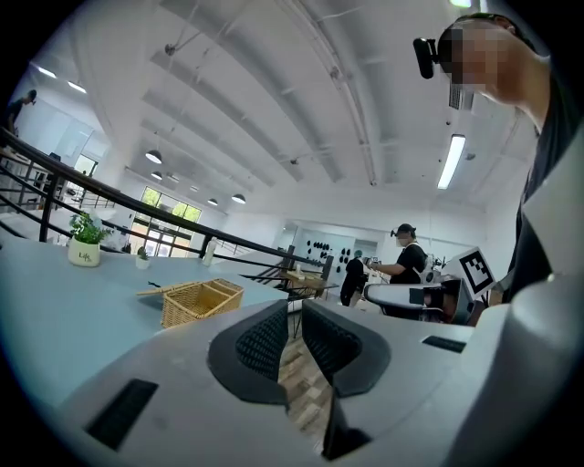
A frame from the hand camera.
pixel (253, 158) to pixel (317, 149) dist (m): 2.33
foreground pick, pixel (316, 121) vs pixel (276, 221): pixel (316, 121)
pixel (230, 301) camera depth (m): 0.39
pixel (317, 149) or pixel (253, 158) nearer camera: pixel (317, 149)
pixel (383, 135) depth (m): 2.06
depth of pixel (351, 221) (m): 3.58
